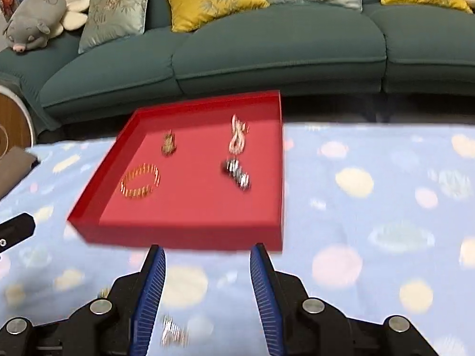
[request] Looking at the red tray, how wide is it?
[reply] Approximately 0.246 m.
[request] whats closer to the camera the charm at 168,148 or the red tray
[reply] The red tray.
